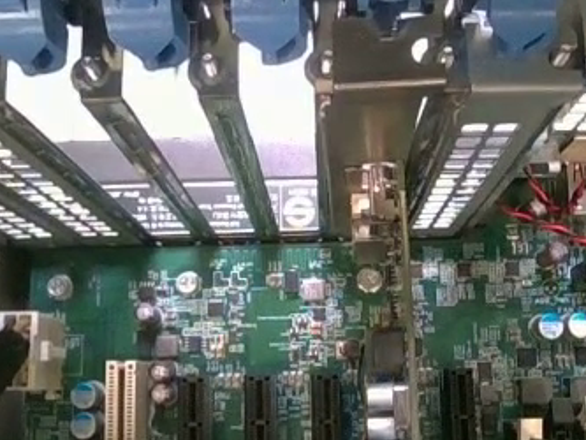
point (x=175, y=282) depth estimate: 226 mm
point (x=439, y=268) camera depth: 223 mm
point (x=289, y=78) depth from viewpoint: 124 mm
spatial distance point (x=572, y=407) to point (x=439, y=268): 59 mm
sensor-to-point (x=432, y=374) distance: 214 mm
